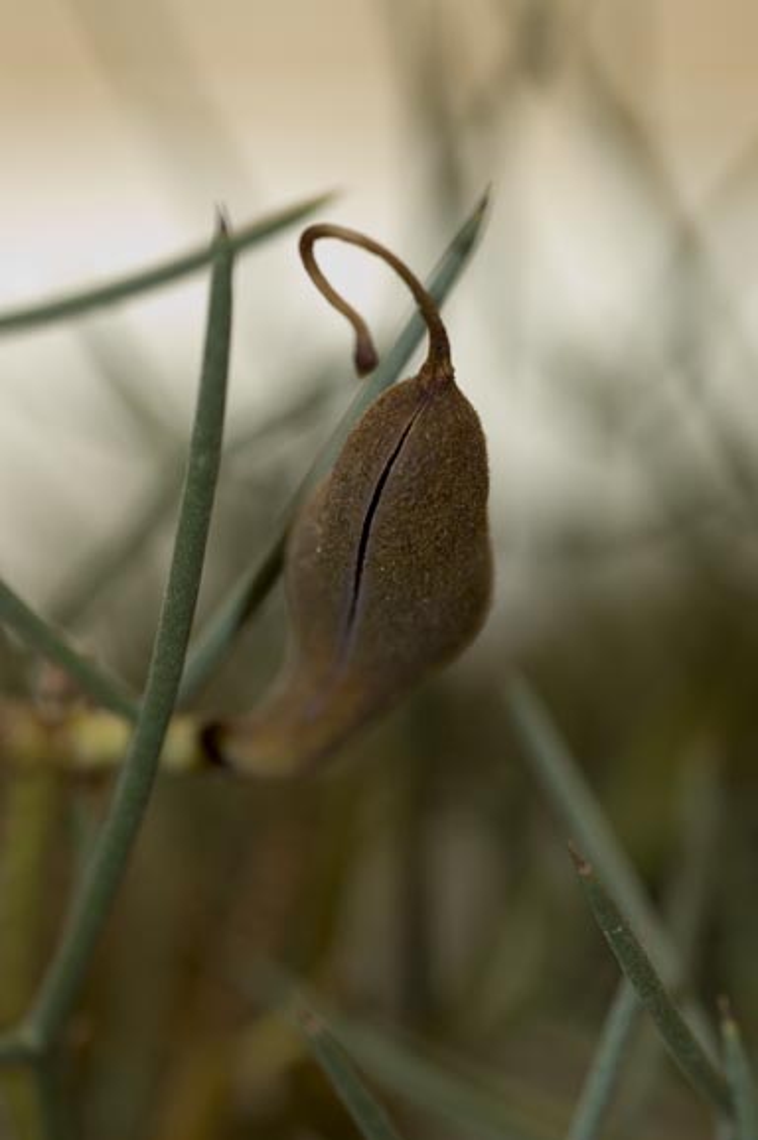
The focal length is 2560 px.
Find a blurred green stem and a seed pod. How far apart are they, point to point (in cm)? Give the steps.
Blurred green stem: at (158, 687), depth ≈ 7.5 cm
Seed pod: at (376, 553), depth ≈ 7.6 cm
Difference across the image ≈ 0.7 cm
Depth difference = 7.6 - 7.5 = 0.1 cm
Straight-line distance = sqrt(difference across the image^2 + depth difference^2) = sqrt(0.7^2 + 0.1^2) = 0.7 cm
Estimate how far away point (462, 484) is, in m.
0.074
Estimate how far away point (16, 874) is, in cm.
9.5
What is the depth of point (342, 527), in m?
0.076
